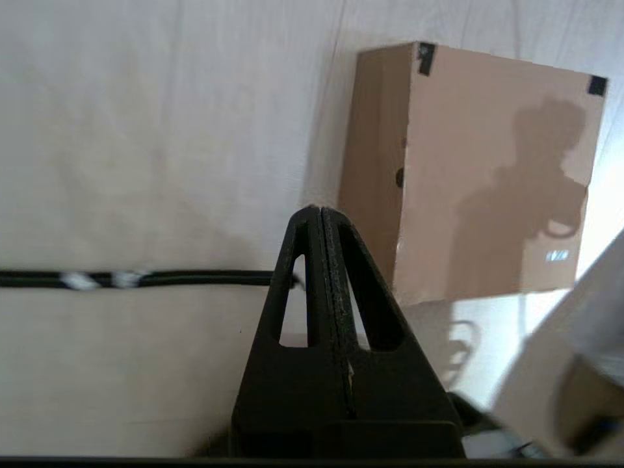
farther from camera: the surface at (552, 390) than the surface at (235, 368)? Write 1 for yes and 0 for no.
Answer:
1
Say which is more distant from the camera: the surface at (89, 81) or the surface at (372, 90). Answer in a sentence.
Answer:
The surface at (372, 90) is more distant.
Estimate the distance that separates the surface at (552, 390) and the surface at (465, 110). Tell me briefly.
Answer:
804 millimeters or so.
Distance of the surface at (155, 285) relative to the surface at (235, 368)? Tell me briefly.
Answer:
Approximately 190 millimeters.
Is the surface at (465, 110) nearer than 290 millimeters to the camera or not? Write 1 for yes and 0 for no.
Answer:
0
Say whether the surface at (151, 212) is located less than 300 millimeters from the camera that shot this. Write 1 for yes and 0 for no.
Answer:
0
